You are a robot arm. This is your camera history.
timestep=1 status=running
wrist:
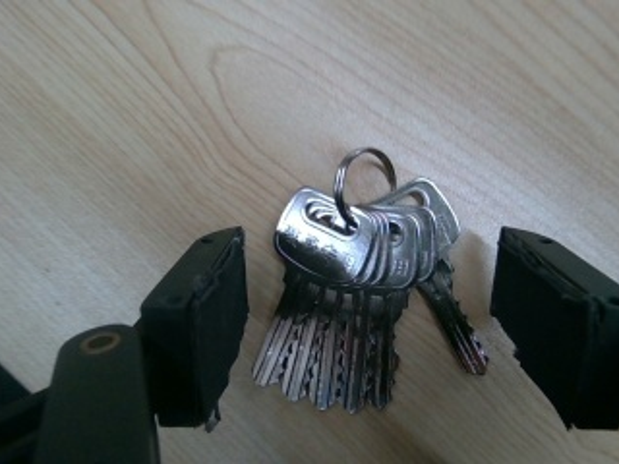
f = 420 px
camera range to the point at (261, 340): 4.4 inches
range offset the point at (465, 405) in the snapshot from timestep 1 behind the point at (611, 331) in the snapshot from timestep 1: 1.8 inches
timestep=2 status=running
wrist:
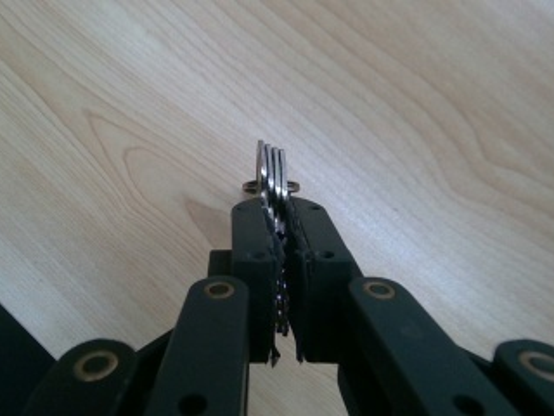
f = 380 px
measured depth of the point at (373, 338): 2.5 inches
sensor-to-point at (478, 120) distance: 8.3 inches
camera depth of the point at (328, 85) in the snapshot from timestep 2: 8.1 inches
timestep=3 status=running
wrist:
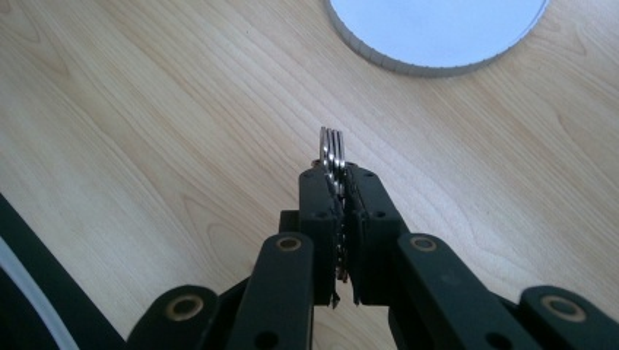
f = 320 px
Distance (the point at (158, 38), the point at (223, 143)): 4.1 inches
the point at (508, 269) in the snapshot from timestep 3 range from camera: 8.5 inches
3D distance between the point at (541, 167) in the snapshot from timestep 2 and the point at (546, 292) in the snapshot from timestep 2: 2.5 inches
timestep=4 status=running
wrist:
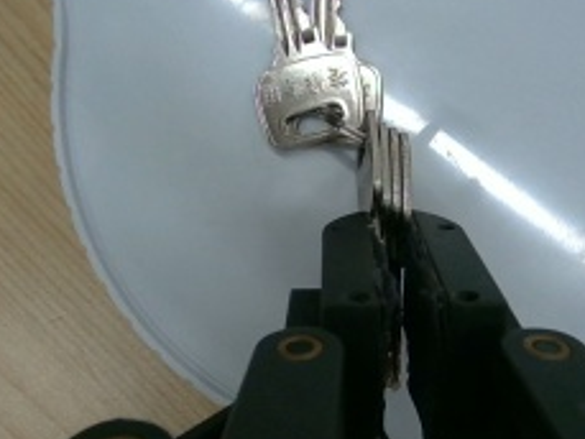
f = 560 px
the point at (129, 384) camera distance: 5.7 inches
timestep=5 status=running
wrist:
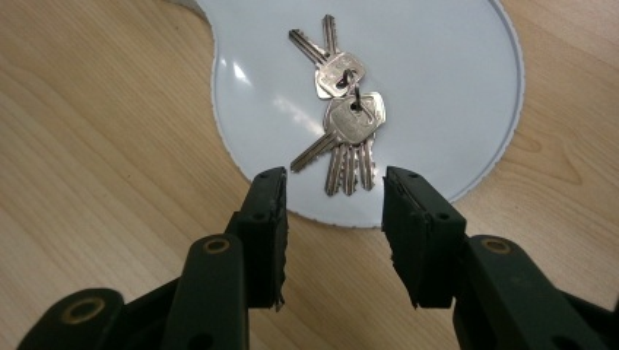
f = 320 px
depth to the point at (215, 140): 7.5 inches
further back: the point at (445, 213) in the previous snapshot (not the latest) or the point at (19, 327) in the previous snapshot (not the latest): the point at (19, 327) in the previous snapshot (not the latest)
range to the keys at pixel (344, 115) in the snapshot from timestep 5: 6.6 inches
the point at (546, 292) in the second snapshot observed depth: 8.0 inches
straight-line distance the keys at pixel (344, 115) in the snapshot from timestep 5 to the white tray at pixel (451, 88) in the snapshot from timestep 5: 2.4 inches
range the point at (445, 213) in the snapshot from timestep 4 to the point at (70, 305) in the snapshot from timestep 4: 3.9 inches
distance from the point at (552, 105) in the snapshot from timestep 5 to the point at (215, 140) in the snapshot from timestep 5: 7.5 inches
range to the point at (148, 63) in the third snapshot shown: 9.8 inches
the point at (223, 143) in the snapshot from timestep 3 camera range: 9.4 inches
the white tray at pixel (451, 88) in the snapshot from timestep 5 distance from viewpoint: 6.6 inches
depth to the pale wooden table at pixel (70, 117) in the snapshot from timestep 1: 4.6 inches
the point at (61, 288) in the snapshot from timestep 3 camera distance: 9.1 inches
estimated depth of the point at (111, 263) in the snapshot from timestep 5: 7.2 inches
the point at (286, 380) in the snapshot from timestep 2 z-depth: 7.3 inches
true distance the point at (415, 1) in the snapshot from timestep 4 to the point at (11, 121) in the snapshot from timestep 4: 4.3 inches
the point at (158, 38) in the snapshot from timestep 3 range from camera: 9.9 inches
